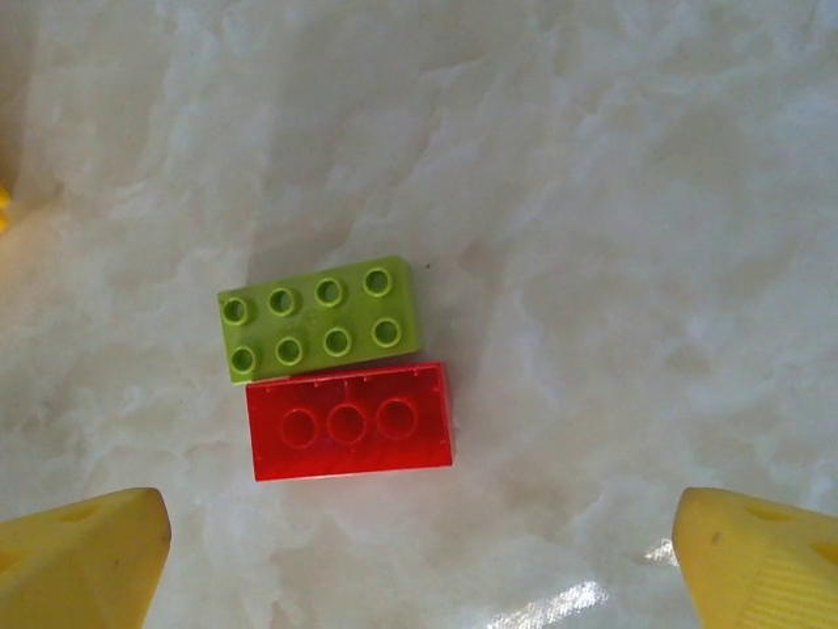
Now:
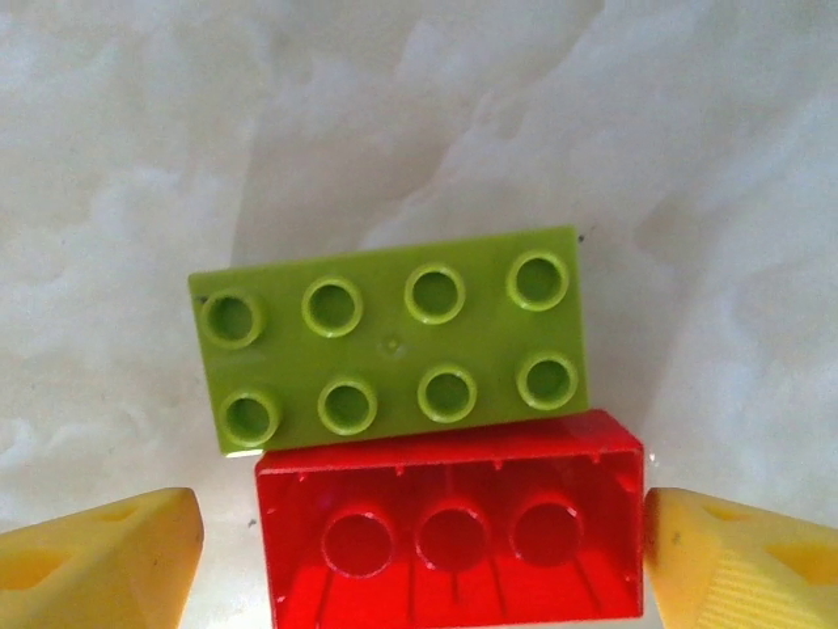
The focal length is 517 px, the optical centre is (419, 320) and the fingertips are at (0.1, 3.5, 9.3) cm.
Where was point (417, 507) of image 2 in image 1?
[328, 407]
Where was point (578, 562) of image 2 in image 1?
[415, 435]
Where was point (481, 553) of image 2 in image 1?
[361, 431]
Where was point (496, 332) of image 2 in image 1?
[359, 309]
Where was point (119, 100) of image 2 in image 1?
[192, 216]
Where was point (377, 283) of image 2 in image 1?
[302, 288]
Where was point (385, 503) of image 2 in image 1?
[311, 405]
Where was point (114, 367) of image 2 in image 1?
[184, 354]
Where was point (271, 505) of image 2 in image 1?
[253, 405]
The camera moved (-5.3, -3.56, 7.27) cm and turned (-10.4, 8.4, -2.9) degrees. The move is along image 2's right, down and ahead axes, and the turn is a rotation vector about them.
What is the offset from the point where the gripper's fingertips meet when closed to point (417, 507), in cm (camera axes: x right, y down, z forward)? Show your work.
In image 1: (328, 407)
Lens distortion: small
Without the rotation = (328, 407) rotated by (10.4, -8.4, 2.9) degrees = (247, 307)
Shift in y = 307 - 507 = -200 px
Pixels from centre = 307 - 320 = -13 px
Depth = (focal length × move down - pixels from centre × move ahead) / shift = (517 × (-3.56) - (-13) × 7.27) / (-200) = (-1840.52 - (-94.51)) / (-200) = -1746.01 / (-200) = 8.7 cm
Right of the camera = (x - centre x) × depth / focal length = (417 - 419) × 8.7 / 517 = 0.0 cm
Down from the camera = (y - centre y) × depth / focal length = (507 - 320) × 8.7 / 517 = 3.1 cm
Offset = (right, down, depth) - fingertips = (0.0, 3.1, 8.7) - (0.1, 3.5, 9.3) = (-0.1, -0.4, -0.6) cm
Between the fingers? yes
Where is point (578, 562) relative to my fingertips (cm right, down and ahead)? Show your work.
In image 1: (415, 435)
Lens distortion: small
Without the rotation = (415, 435) rotated by (10.4, -8.4, 2.9) degrees = (336, 338)
Shift in x = 336 - 578 = -242 px
Pixels from centre = 336 - 419 = -83 px
Depth = (focal length × move right - pixels from centre × move ahead) / shift = (517 × (-5.3) - (-83) × 7.27) / (-242) = (-2740.1 - (-603.41)) / (-242) = -2136.69 / (-242) = 8.8 cm
Right of the camera = (x - centre x) × depth / focal length = (578 - 419) × 8.8 / 517 = 2.7 cm
Down from the camera = (y - centre y) × depth / focal length = (562 - 320) × 8.8 / 517 = 4.1 cm
Offset = (right, down, depth) - fingertips = (2.7, 4.1, 8.8) - (0.1, 3.5, 9.3) = (2.6, 0.6, -0.5) cm
Between the fingers? maybe
